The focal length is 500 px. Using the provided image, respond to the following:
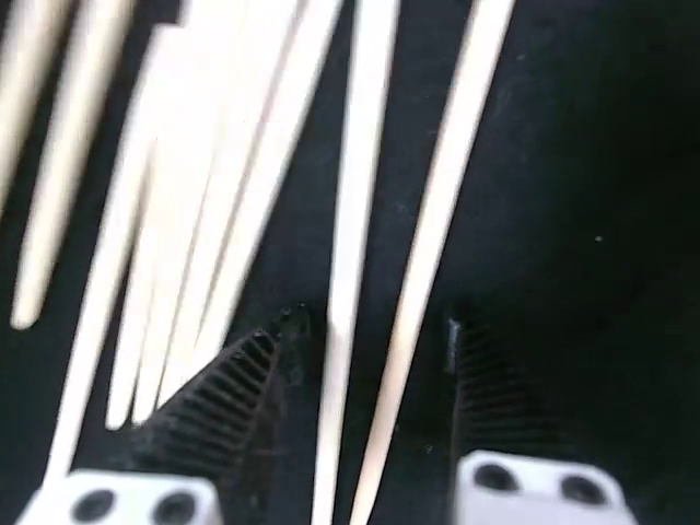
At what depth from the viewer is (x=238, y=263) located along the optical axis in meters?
0.116

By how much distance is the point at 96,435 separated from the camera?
0.140 m

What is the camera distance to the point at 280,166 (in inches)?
4.17

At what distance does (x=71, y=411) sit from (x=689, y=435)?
0.556ft

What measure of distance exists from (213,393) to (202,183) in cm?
4.4

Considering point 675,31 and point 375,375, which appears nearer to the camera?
point 675,31

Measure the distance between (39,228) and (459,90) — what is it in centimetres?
9.6

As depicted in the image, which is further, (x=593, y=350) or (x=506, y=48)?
(x=593, y=350)

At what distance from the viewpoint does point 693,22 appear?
0.093 metres

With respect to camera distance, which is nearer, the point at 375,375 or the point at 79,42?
the point at 79,42

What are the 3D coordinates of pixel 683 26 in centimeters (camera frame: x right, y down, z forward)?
(6.4, -4.3, 9.4)

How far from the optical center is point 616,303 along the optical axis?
0.392 ft

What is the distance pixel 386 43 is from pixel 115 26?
0.051 meters

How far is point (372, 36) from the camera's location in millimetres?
94

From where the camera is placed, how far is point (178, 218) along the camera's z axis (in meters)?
0.111

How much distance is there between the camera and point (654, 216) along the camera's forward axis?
110 mm

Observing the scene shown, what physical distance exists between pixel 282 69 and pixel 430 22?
0.029m

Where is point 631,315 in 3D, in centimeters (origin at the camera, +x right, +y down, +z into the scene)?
(7.0, 1.4, 12.1)

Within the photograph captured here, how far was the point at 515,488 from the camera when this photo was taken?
0.077 meters

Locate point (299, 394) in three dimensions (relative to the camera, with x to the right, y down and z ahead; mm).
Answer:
(-12, 37, 132)

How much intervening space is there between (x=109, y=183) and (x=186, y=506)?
0.069 meters
